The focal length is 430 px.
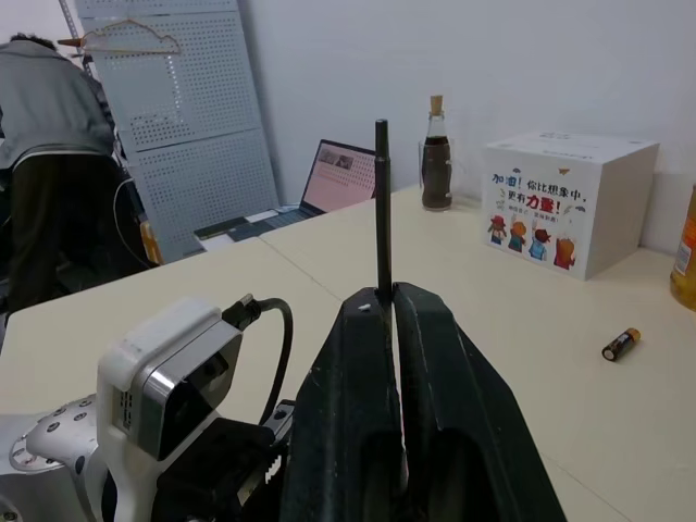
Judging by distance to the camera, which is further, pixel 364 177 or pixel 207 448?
pixel 364 177

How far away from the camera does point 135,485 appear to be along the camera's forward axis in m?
0.16

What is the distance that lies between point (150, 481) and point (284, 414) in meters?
0.08

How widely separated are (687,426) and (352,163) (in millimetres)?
903

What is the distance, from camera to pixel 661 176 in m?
0.53

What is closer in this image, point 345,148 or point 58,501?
point 58,501

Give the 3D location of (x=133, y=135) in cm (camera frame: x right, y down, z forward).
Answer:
(-67.0, -40.1, 134.2)

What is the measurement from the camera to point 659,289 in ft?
1.59

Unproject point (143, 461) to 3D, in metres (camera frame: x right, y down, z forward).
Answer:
(-0.075, 0.075, 0.157)

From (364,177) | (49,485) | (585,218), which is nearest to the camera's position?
(49,485)

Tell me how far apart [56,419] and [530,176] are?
0.54m

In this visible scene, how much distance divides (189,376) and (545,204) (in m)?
0.51

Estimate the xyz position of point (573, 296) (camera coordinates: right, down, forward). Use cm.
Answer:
(26.9, 4.1, 49.4)

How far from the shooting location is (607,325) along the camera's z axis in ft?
1.44

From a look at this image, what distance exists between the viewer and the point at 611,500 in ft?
0.92

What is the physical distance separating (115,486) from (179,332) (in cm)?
7.8

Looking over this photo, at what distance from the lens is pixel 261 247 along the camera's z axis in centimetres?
73.9

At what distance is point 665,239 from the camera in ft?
1.79

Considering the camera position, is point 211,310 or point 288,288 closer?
point 211,310

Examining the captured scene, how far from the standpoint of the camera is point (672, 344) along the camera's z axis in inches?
15.93

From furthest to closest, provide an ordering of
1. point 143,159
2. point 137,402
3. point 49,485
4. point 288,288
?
point 143,159
point 288,288
point 49,485
point 137,402

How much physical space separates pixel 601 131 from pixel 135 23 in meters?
1.29

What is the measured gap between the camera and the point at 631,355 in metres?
0.40
